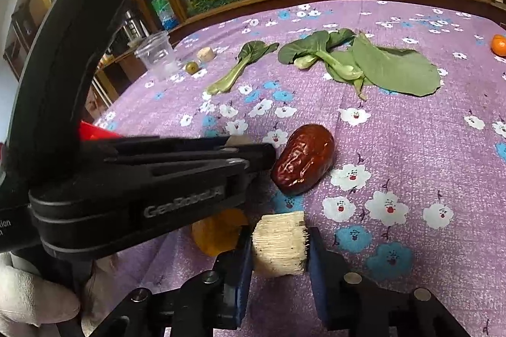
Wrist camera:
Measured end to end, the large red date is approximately 0.05 meters.
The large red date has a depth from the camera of 0.14 meters.
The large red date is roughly 0.03 meters across.
